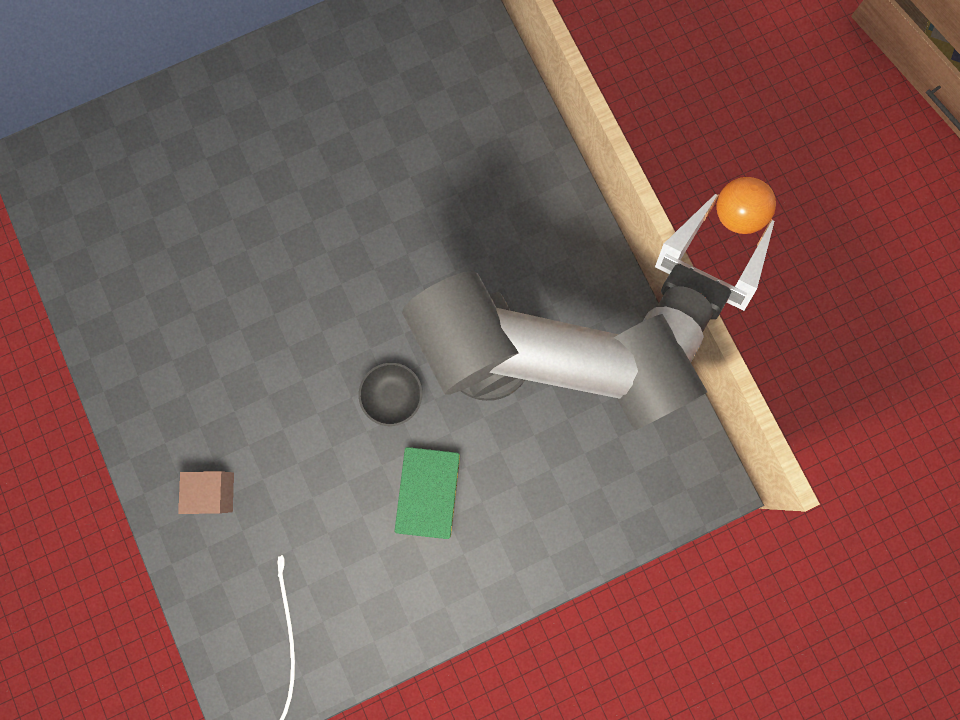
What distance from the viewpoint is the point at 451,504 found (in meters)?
1.041

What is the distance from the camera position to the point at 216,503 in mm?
1019

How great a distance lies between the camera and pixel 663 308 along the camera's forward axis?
913mm

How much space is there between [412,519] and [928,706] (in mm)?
1395

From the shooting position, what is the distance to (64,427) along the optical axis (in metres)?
1.861

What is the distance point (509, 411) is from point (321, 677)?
42.3 centimetres

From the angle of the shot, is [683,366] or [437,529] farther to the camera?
[437,529]

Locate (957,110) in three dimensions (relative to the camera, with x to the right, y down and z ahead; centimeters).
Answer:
(113.6, -59.3, 190.3)

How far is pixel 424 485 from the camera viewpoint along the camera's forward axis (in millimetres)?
1045

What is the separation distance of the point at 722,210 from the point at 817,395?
1013 mm

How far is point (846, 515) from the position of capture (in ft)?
5.957

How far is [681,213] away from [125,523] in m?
1.490

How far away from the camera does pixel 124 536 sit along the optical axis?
71.65 inches

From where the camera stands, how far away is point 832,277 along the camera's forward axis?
75.04 inches

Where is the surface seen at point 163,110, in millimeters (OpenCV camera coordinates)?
(-460, -363, 1163)

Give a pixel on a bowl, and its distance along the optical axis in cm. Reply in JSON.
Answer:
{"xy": [390, 394], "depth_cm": 108.9}

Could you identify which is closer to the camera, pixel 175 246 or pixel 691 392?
pixel 691 392

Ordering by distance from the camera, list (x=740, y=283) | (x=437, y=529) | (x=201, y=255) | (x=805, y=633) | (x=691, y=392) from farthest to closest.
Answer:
(x=805, y=633) → (x=201, y=255) → (x=437, y=529) → (x=740, y=283) → (x=691, y=392)
